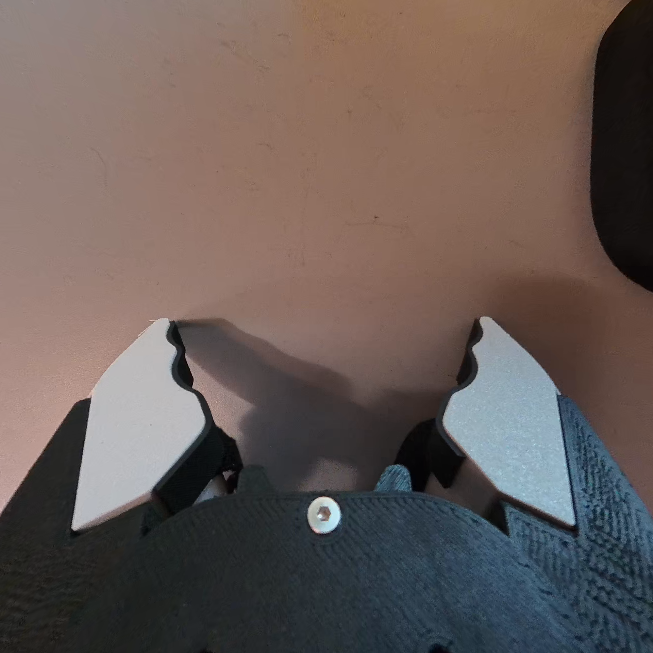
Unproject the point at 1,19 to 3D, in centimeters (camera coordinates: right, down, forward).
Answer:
(-19.7, -18.6, 16.6)

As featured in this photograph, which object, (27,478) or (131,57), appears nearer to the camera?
(27,478)

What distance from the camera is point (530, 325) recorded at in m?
0.133

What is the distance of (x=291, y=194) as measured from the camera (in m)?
0.147

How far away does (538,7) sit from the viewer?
6.56 inches

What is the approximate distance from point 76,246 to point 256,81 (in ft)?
0.444

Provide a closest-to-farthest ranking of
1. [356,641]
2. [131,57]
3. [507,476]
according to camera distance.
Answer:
[356,641] → [507,476] → [131,57]

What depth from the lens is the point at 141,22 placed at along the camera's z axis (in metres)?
0.166

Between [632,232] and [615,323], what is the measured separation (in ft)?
0.142

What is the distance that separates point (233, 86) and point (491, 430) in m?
0.210

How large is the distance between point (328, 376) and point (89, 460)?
0.087 meters

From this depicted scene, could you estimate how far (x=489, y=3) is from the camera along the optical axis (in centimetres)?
16.7

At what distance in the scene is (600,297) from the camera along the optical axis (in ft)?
0.445

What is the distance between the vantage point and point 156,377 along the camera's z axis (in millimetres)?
84

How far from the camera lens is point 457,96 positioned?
0.156 meters

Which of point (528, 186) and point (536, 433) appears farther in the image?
point (528, 186)

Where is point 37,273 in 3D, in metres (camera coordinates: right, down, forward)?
(-0.146, -0.027, 0.139)

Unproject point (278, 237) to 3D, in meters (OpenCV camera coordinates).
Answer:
(-0.025, -0.046, 0.142)

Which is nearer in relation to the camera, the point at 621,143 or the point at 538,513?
the point at 538,513

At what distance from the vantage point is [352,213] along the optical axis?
145mm

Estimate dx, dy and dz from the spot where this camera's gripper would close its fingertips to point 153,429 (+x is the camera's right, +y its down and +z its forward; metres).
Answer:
(-0.043, 0.036, -0.075)

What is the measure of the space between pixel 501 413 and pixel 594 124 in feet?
0.604

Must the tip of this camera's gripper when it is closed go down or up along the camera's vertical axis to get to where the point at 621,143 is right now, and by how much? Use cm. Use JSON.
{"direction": "up", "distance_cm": 8.1}

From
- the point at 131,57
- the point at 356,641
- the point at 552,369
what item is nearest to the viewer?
the point at 356,641

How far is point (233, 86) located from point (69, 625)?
21.8 cm

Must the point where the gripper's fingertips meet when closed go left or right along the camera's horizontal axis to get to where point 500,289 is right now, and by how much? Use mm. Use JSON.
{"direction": "right", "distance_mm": 88}

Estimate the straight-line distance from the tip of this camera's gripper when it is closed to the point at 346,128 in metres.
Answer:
0.102
